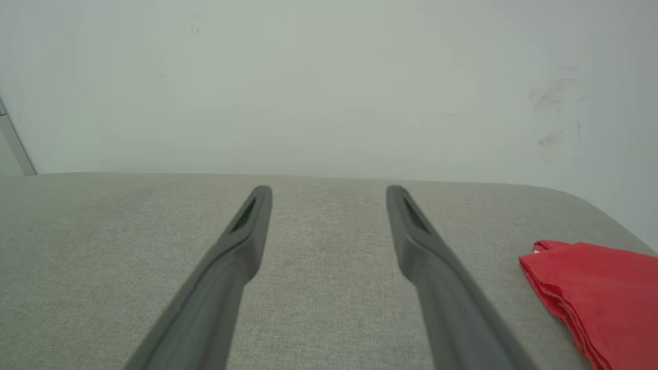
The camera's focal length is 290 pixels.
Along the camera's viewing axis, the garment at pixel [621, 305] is 22.0 centimeters out.
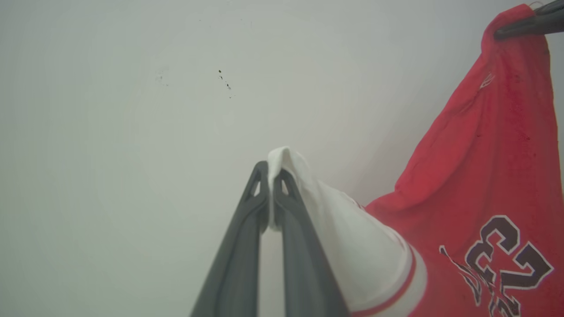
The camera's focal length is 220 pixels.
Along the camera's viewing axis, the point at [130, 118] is 34.5 centimeters out.
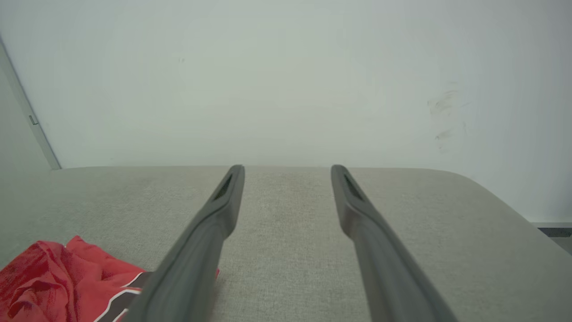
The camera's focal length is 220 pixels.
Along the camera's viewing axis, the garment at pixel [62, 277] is 19.9 centimeters out.
